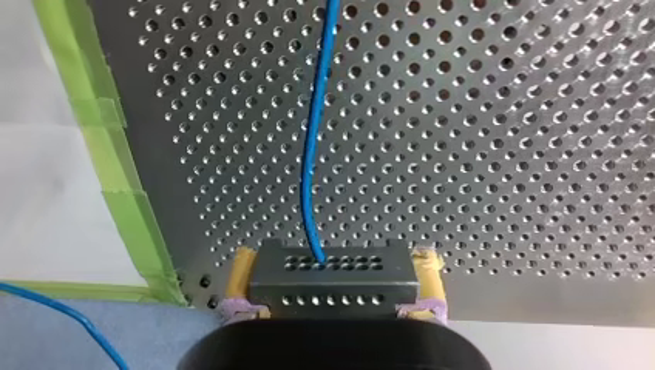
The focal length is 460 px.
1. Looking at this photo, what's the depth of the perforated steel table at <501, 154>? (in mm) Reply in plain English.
From the viewpoint of this photo, the perforated steel table at <501, 154> is 344 millimeters away.
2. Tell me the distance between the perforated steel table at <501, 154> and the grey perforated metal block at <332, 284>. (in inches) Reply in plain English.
From the perforated steel table at <501, 154> to the grey perforated metal block at <332, 284> it is 11.2 inches.
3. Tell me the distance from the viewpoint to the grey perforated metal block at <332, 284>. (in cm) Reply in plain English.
In camera coordinates, the grey perforated metal block at <332, 284> has a depth of 9.5 centimeters.
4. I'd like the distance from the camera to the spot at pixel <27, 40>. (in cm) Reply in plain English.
The camera sees the spot at pixel <27, 40> at a depth of 33.8 centimeters.
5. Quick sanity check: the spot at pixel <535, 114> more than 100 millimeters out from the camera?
Yep
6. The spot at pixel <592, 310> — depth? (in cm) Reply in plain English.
The estimated depth of the spot at pixel <592, 310> from the camera is 42.5 centimeters.
